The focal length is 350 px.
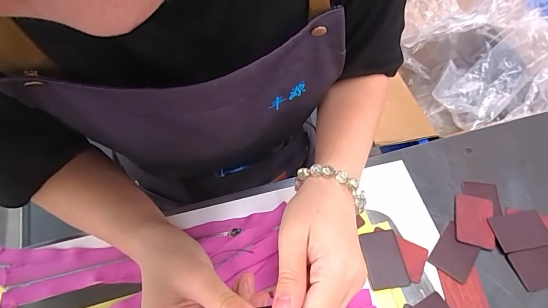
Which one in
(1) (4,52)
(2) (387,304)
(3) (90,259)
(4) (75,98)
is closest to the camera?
(1) (4,52)

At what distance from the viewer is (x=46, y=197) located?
1.088ft

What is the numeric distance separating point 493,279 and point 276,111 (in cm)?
25.0

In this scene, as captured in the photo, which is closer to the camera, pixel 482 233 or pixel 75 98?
pixel 75 98

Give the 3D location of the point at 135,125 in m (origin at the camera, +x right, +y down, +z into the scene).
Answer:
(-0.107, -0.022, 0.273)

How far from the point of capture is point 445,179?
0.365m

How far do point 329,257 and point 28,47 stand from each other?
0.750 feet

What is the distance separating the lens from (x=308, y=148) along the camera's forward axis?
1.751 ft

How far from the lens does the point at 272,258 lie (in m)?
0.322

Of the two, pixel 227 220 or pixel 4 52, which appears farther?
pixel 227 220

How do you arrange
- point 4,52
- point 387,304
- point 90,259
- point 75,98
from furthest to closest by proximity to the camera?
point 90,259, point 387,304, point 75,98, point 4,52

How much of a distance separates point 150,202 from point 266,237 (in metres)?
0.113

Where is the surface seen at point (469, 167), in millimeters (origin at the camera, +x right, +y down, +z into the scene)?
(213, 15, 375)

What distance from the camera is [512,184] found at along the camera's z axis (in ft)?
1.172

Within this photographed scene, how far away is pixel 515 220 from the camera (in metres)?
0.336

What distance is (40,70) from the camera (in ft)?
0.764

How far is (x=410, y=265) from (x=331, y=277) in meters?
0.139

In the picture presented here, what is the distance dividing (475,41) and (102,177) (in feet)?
2.392

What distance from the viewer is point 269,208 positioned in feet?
1.176

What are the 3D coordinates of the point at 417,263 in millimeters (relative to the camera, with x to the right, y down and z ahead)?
(133, 101, 319)

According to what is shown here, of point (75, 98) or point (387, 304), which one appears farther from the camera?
point (387, 304)

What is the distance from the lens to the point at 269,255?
12.72 inches

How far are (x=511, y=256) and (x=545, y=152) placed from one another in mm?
133
